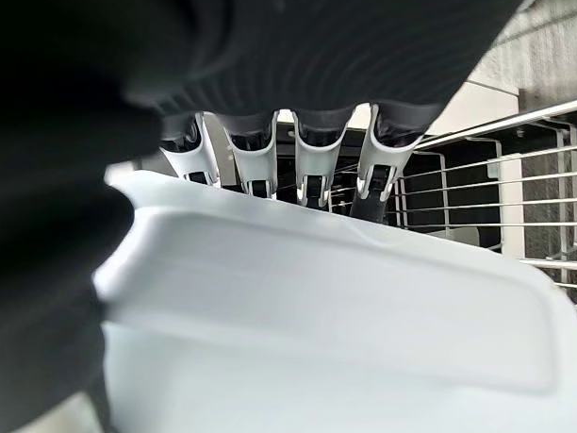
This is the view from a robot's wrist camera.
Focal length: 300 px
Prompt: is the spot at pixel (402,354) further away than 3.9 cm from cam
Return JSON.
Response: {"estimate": true}

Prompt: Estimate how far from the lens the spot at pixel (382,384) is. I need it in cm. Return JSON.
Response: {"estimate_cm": 9.1}

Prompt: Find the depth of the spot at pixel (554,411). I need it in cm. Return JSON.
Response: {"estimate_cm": 9.5}

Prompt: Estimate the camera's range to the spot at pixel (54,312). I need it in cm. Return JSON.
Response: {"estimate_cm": 5.8}

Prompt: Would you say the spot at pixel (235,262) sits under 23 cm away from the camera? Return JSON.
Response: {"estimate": true}

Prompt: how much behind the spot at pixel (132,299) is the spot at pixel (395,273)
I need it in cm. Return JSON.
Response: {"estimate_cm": 2.4}

